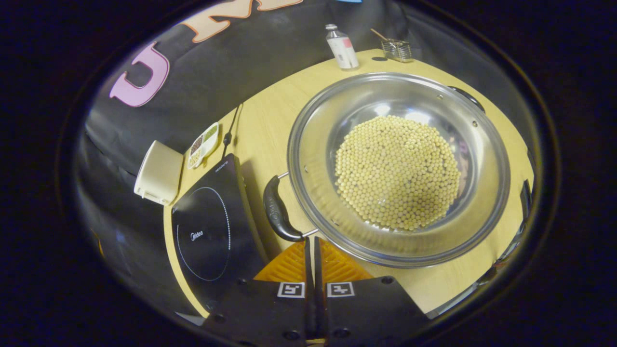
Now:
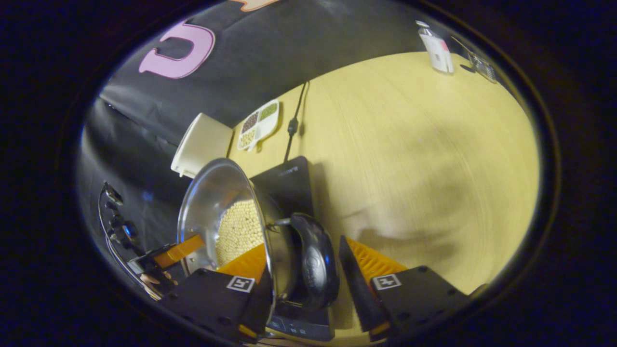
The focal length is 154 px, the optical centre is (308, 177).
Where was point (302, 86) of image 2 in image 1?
[237, 107]
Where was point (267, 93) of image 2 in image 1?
[209, 117]
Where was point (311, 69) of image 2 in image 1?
[244, 91]
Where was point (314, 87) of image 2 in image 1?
[246, 107]
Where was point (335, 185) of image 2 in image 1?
[261, 173]
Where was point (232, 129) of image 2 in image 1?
[183, 155]
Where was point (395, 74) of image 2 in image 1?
[307, 83]
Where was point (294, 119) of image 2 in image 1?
[228, 133]
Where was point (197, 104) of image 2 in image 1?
[152, 133]
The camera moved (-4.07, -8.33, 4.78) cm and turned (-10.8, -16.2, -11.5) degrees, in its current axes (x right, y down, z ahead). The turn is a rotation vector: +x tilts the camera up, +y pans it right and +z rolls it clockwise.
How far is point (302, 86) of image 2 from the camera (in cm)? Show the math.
Same point in image 1: (237, 107)
Lens distortion: too large to triangulate
Depth ≈ 38.3 cm
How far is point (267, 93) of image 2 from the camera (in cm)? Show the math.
Same point in image 1: (209, 117)
Lens distortion: too large to triangulate
Depth ≈ 40.1 cm
